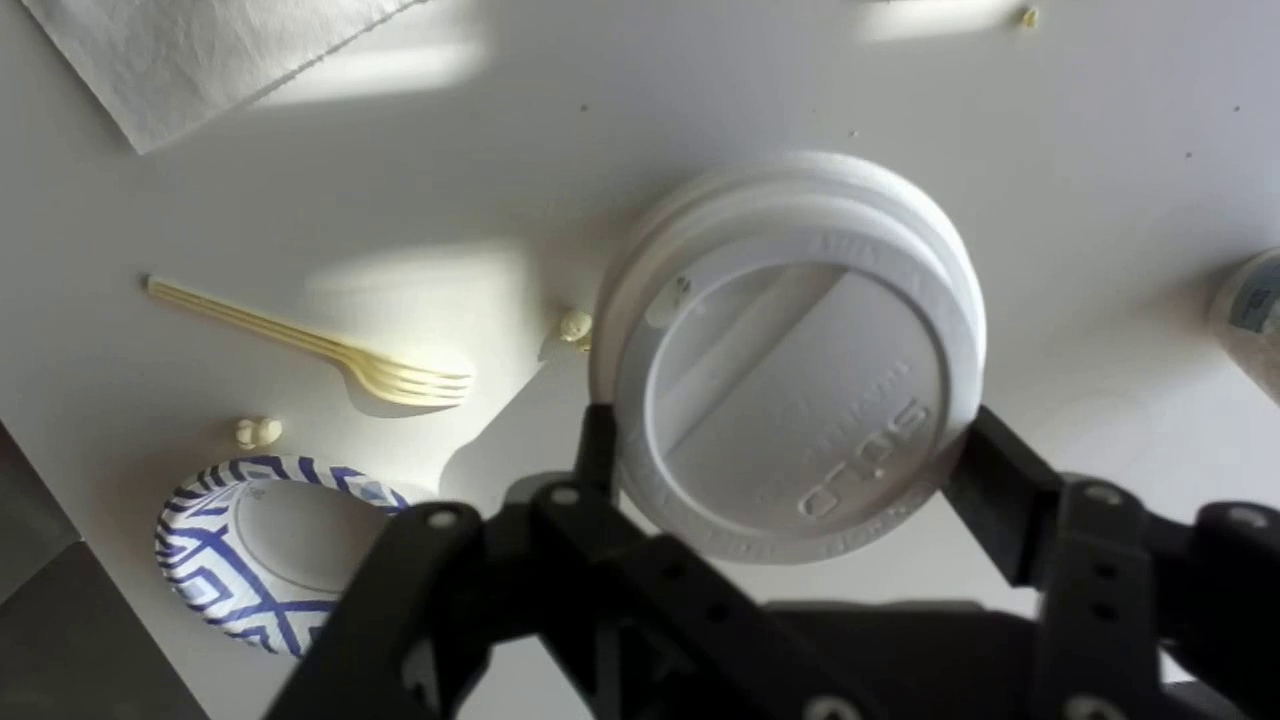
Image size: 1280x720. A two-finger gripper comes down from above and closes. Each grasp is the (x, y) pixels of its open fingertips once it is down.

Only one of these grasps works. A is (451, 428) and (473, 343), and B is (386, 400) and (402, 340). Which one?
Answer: B

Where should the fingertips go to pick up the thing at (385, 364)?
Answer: [[388, 424], [435, 326]]

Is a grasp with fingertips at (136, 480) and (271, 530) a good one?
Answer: Yes

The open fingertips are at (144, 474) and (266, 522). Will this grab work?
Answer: Yes

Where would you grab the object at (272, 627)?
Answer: [[166, 471], [251, 504]]

